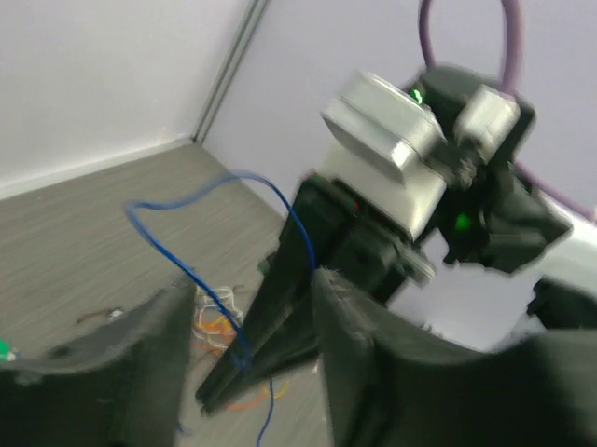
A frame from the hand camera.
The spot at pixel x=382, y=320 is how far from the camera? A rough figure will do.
0.09 m
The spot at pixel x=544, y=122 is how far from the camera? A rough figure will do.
0.72 m
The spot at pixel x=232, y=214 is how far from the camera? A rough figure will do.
0.88 m
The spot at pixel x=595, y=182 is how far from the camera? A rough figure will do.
0.72 m
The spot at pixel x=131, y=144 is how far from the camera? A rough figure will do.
0.85 m
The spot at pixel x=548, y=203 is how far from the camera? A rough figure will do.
0.31 m
